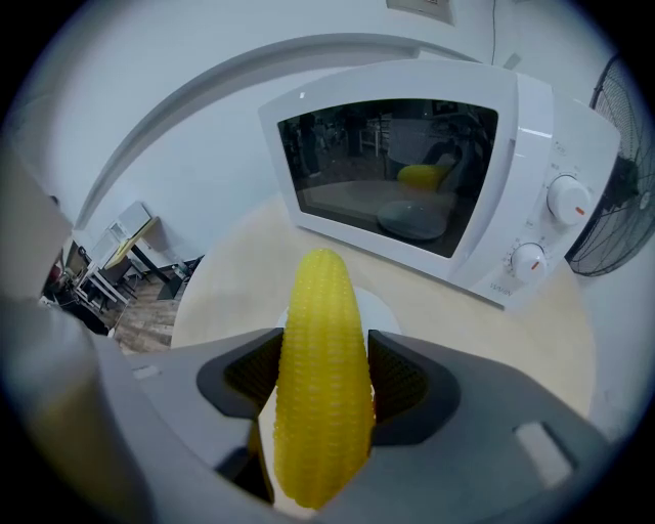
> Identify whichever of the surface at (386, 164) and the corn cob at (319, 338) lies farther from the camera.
Of the surface at (386, 164) and the corn cob at (319, 338), the one farther from the camera is the surface at (386, 164).
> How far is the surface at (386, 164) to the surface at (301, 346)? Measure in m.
The distance separating the surface at (386, 164) and the surface at (301, 346) is roughly 0.188 m.
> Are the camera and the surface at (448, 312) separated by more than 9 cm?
yes
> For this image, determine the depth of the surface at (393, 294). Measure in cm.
The surface at (393, 294) is at a depth of 20.9 cm.
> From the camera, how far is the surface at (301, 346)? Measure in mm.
In camera coordinates, the surface at (301, 346) has a depth of 77 mm.
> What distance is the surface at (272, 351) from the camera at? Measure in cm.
The surface at (272, 351) appears at a camera distance of 7.6 cm.
